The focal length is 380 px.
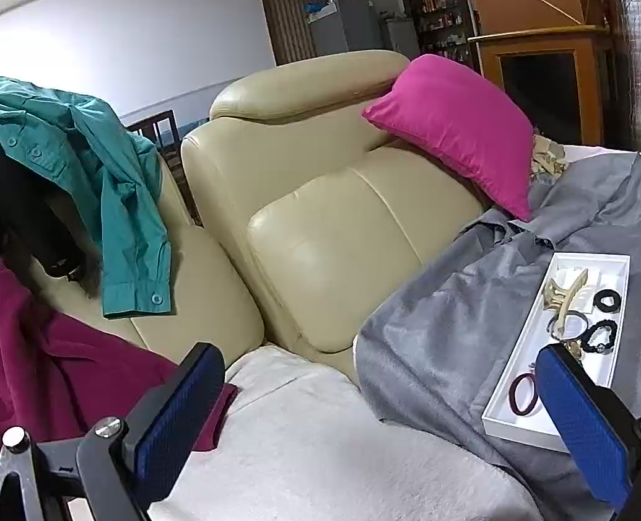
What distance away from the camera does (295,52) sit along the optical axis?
4209 millimetres

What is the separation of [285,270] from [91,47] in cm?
379.4

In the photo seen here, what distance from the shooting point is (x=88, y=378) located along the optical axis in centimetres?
48.3

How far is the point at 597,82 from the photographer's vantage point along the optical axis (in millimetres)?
821

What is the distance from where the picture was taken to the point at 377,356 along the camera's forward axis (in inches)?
21.57

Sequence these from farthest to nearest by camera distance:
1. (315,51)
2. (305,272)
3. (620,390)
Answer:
(315,51), (305,272), (620,390)

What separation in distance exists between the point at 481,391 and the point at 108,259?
60.4cm

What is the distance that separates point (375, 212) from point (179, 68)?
3.754 meters

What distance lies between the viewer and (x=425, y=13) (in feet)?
14.695

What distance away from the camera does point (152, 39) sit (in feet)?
10.528

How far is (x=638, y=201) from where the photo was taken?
2.094 ft

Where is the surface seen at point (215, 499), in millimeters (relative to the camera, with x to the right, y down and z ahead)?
(-134, 282, 378)

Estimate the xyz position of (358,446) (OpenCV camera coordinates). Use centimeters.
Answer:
(4.0, 22.7, 42.6)

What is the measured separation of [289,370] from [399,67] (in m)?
0.736

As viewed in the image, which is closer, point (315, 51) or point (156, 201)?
point (156, 201)

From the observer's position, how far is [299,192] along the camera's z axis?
700 millimetres

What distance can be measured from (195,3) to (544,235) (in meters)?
4.263

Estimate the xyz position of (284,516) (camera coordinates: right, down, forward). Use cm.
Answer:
(-4.9, 27.8, 34.6)

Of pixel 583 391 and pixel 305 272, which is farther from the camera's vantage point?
pixel 305 272

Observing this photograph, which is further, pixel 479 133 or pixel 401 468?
pixel 479 133

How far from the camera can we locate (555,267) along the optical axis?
545mm

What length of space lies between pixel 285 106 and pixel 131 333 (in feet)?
1.684

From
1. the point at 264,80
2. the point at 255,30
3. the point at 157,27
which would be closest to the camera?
the point at 264,80
